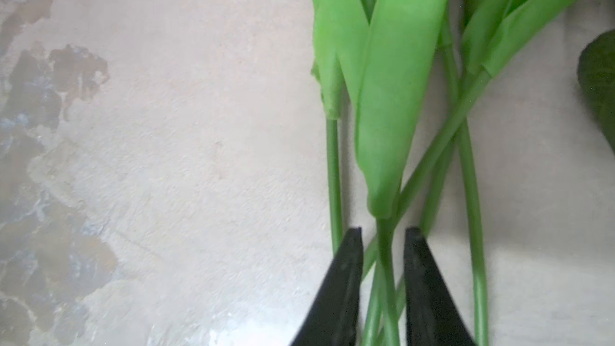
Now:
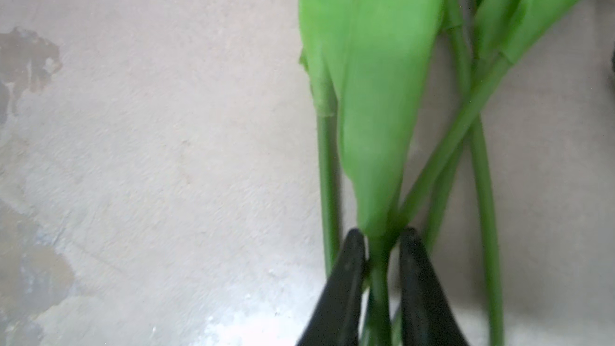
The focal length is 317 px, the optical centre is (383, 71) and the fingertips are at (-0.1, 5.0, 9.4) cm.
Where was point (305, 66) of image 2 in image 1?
[317, 77]
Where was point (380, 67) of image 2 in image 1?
[390, 77]
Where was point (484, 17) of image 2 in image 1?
[470, 37]
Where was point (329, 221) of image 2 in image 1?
[336, 212]
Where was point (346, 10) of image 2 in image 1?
[363, 32]
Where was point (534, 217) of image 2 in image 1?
[516, 203]
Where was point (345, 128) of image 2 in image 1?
[360, 128]
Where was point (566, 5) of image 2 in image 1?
[535, 30]
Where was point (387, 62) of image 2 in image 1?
[396, 73]
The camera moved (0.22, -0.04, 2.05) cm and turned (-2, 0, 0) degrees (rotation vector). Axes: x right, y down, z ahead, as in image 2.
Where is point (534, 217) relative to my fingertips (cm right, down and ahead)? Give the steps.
Match in image 1: (516, 203)
Lens distortion: small
With the camera's turn undone = (516, 203) rotated by (2, 0, 0) degrees = (514, 190)
Shift in y = 190 - 217 = -27 px
Pixels from centre = 190 - 71 = 119 px
Depth = (focal length · move down - pixels from centre · move ahead) / shift = (317 · (-0.04) - 119 · 2.05) / (-27) = (-12.68 - 243.95) / (-27) = -256.63 / (-27) = 9.5 cm
Right of the camera ≈ 4.6 cm
Down from the camera ≈ 4.1 cm
From the fingertips = (right, down, depth) - fingertips = (4.6, 4.1, 9.5) - (-0.1, 5.0, 9.4) = (4.7, -0.9, 0.1) cm
Between the fingers? maybe
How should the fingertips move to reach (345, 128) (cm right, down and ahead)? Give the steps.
Match in image 1: (360, 128)
Lens distortion: small
With the camera's turn undone = (360, 128) rotated by (2, 0, 0) degrees = (360, 117)
Shift in x = 360 - 345 = 15 px
Pixels from centre = 360 - 383 = -23 px
Depth = (focal length · move right - pixels from centre · move ahead) / shift = (317 · 0.22 - (-23) · 2.05) / 15 = (69.74 - (-47.15)) / 15 = 116.89 / 15 = 7.8 cm
Right of the camera = (x - centre x) · depth / focal length = (345 - 383) · 7.8 / 317 = -0.9 cm
Down from the camera = (y - centre y) · depth / focal length = (128 - 71) · 7.8 / 317 = 1.4 cm
From the fingertips = (right, down, depth) - fingertips = (-0.9, 1.4, 7.8) - (-0.1, 5.0, 9.4) = (-0.8, -3.6, -1.6) cm
Between the fingers? no
